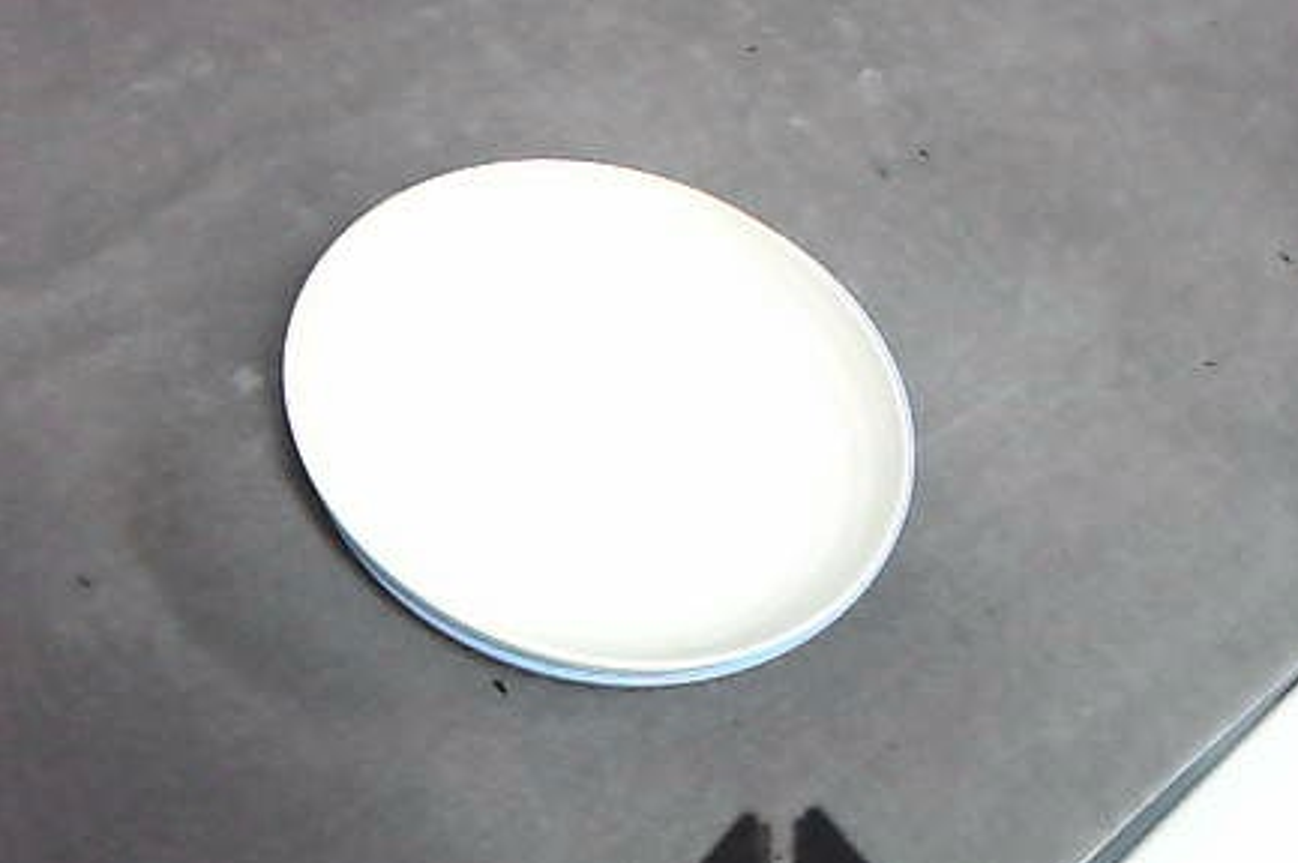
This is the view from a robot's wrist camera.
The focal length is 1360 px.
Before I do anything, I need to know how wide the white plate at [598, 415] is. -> About 8.3 inches across.
